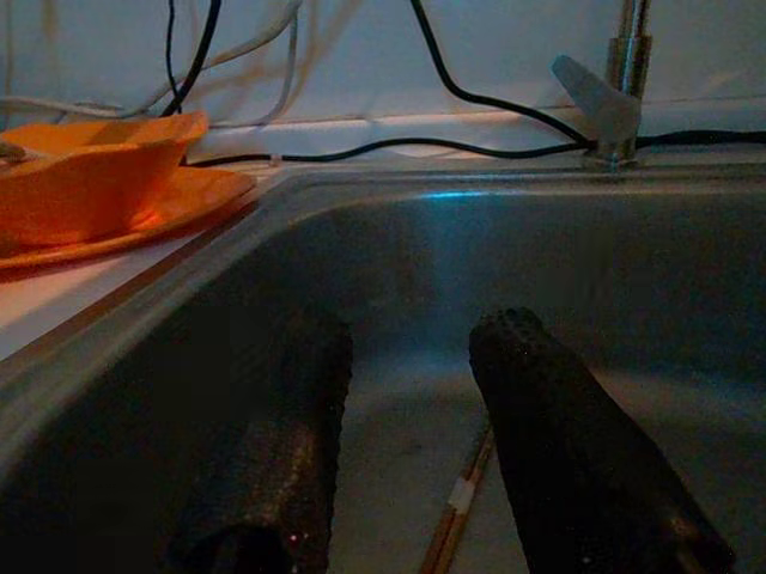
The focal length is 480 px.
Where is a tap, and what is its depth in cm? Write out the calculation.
Location: (611, 102)
Edges: (554, 73), (645, 86)
Apparent span = √((645 − 554)² + (86 − 73)²) = 92 px
True span ≈ 6.3 cm
Depth = focal length × true span / apparent span = 480 × 6.3 / 92 = 32.9 cm
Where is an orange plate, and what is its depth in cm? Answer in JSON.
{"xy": [195, 191], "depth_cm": 35.7}
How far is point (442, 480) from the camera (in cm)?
32.0
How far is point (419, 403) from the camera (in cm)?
37.3
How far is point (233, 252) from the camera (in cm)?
28.6
